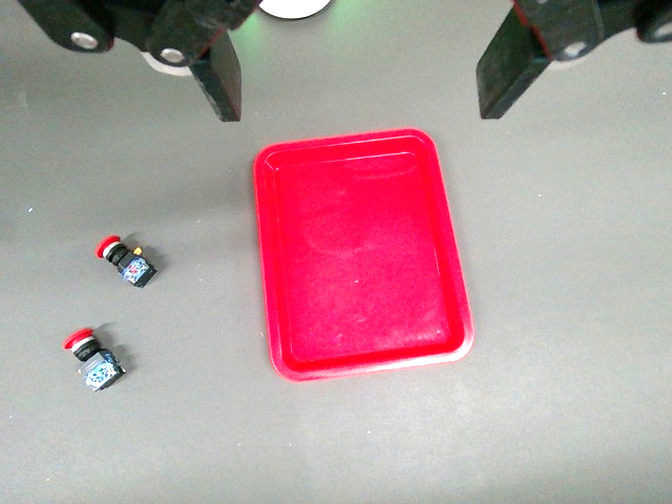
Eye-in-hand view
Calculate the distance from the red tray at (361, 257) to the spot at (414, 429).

23.6 cm

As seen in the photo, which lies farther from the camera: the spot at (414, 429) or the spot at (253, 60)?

the spot at (253, 60)

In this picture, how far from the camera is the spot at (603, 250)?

57.8 cm

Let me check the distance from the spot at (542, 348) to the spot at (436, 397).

16.0 cm

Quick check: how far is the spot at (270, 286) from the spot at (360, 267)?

12.8 cm

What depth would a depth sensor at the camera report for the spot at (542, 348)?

54.6 cm

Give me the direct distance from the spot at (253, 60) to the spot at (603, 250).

60.6 cm

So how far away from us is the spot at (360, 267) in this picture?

57.2 cm

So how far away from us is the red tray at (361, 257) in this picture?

57.5 cm

